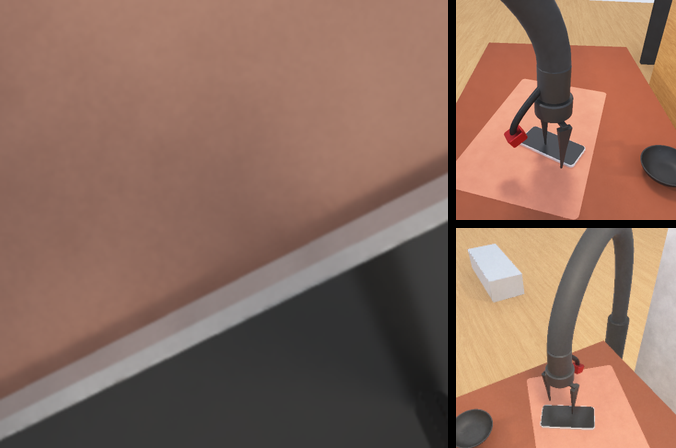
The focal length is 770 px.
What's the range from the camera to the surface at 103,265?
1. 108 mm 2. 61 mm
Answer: 1. 108 mm
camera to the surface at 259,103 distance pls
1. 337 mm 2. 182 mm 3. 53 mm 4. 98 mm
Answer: 4. 98 mm
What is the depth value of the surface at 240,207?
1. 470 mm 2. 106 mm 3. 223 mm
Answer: 2. 106 mm
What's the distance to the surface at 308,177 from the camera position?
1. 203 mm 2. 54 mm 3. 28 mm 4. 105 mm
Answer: 4. 105 mm
